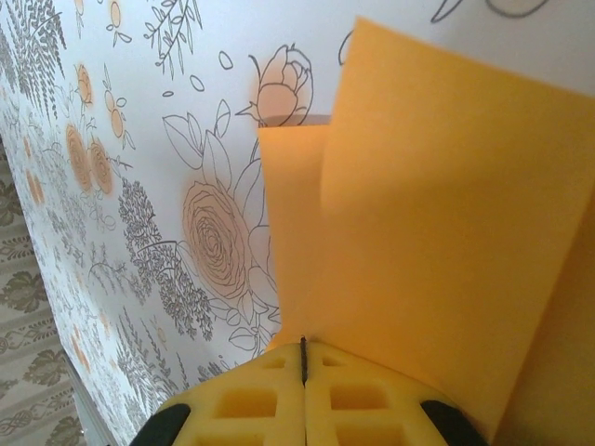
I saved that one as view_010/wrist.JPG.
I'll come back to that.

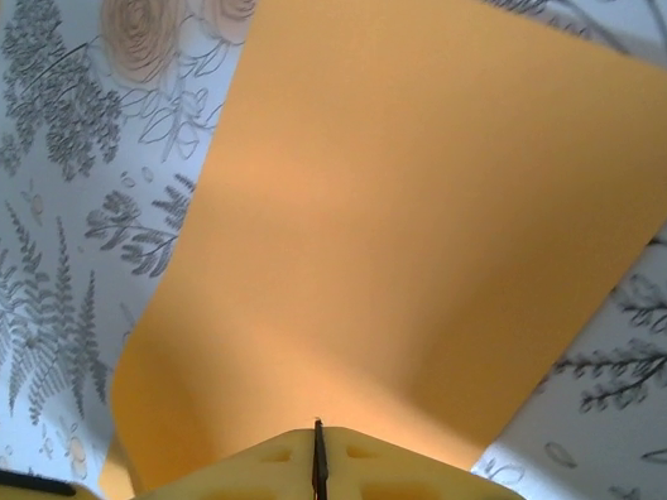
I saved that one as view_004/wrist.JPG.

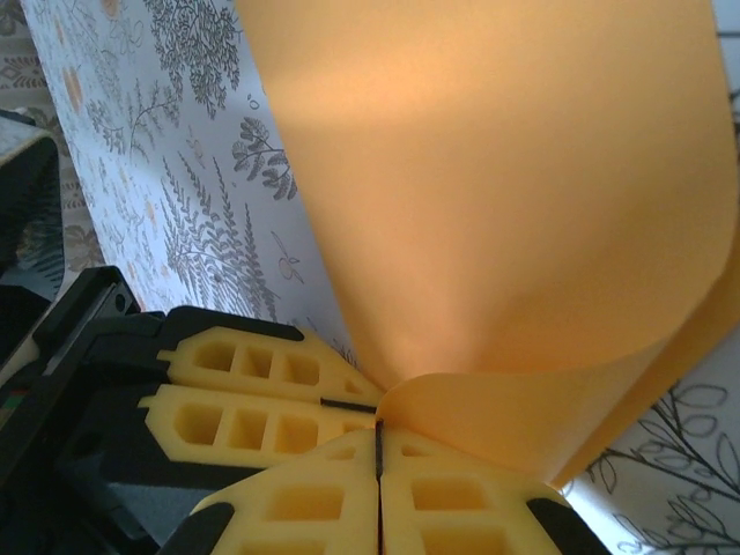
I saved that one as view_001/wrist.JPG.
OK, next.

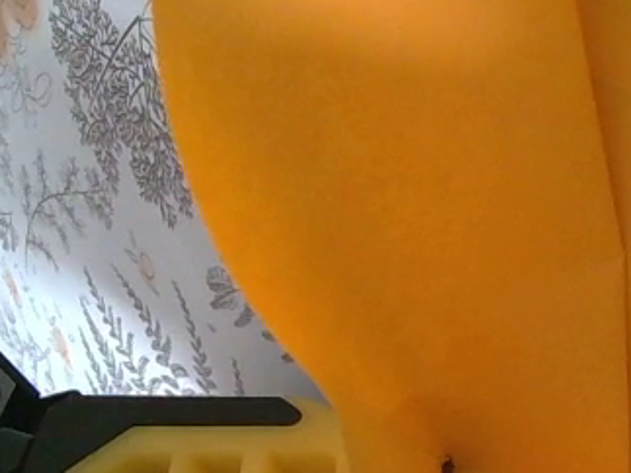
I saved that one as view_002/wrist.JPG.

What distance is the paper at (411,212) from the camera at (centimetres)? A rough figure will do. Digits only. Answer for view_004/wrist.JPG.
10
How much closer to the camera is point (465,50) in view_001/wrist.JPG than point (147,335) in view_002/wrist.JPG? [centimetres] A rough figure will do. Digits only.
15
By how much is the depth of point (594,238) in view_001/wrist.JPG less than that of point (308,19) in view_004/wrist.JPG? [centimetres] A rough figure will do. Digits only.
4
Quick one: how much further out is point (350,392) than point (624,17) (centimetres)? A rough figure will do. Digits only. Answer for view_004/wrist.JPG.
4
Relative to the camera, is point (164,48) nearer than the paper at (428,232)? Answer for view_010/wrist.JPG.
no
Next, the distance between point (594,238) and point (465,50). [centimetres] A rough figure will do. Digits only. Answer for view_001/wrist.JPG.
4
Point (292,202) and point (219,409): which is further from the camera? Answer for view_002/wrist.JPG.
point (219,409)
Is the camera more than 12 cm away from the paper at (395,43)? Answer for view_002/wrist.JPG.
no
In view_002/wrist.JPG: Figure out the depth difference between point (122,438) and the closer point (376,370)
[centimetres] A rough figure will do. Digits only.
4
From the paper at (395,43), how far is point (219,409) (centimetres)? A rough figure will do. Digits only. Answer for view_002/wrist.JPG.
7
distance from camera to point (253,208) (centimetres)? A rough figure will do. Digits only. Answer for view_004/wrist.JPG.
13
